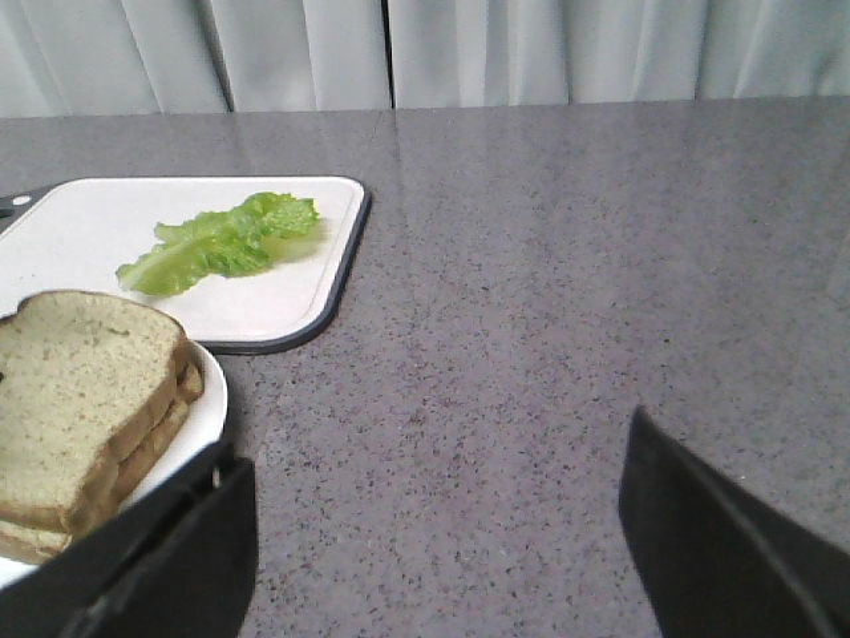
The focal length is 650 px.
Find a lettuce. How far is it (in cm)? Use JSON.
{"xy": [229, 242], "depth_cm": 49.8}
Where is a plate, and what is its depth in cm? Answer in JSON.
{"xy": [202, 428], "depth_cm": 36.0}
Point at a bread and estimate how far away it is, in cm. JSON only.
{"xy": [98, 379], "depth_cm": 34.9}
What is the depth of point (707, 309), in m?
0.436
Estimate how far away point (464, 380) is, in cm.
39.6
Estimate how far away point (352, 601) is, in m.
0.290
